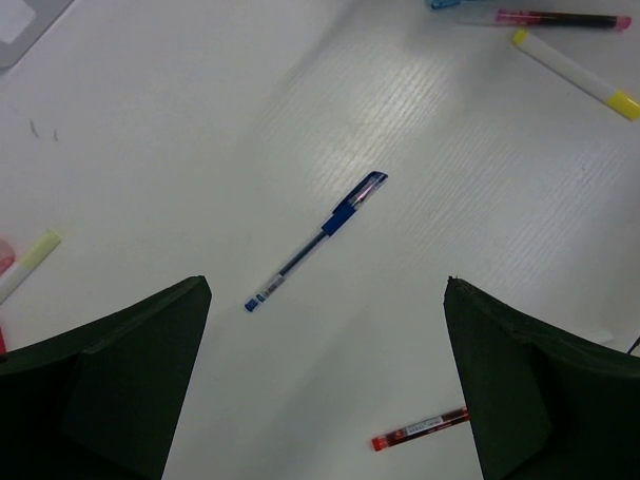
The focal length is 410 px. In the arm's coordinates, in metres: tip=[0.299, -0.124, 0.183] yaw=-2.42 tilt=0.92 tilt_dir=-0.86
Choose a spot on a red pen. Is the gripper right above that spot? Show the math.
Red pen: pixel (427, 426)
Spot straight below the gripper: (330, 272)
Gap right in the picture ≈ 0.074 m
Gap up in the picture ≈ -0.123 m
Picture right, in the arm's axes = (cos(yaw), sin(yaw)) = (cos(-2.42), sin(-2.42)) = (-0.751, -0.661)
Picture up, in the arm's axes = (-sin(yaw), cos(yaw)) = (0.661, -0.751)
Move = gap right * picture right + gap up * picture up = 0.074 * (-0.751, -0.661) + (-0.123) * (0.661, -0.751) = (-0.137, 0.043) m
Target = tip + move = (0.299, -0.124) + (-0.137, 0.043) = (0.162, -0.081) m
Length of the move = sqrt((-0.137)^2 + 0.043^2) = 0.144 m
Lined up (within 0.02 m)? 0.144 >= 0.02, so no
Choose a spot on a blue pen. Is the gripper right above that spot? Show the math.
Blue pen: pixel (362, 193)
Spot straight below the gripper: (330, 272)
Gap right in the picture ≈ 0.025 m
Gap up in the picture ≈ 0.060 m
Picture right, in the arm's axes = (cos(yaw), sin(yaw)) = (cos(-2.42), sin(-2.42)) = (-0.751, -0.661)
Picture up, in the arm's axes = (-sin(yaw), cos(yaw)) = (0.661, -0.751)
Move = gap right * picture right + gap up * picture up = 0.025 * (-0.751, -0.661) + 0.060 * (0.661, -0.751) = (0.021, -0.062) m
Target = tip + move = (0.299, -0.124) + (0.021, -0.062) = (0.320, -0.186) m
Length of the move = sqrt(0.021^2 + (-0.062)^2) = 0.065 m
Lined up (within 0.02 m)? 0.065 >= 0.02, so no
